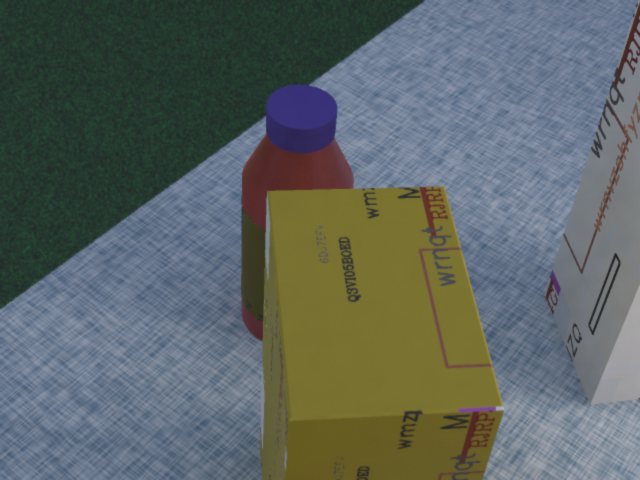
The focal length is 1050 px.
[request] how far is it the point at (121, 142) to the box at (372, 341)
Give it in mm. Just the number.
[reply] 1682
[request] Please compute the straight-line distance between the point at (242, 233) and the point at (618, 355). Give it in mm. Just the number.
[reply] 181
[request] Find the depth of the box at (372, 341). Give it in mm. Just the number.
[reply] 318
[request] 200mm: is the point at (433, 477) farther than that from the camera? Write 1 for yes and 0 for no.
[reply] 1
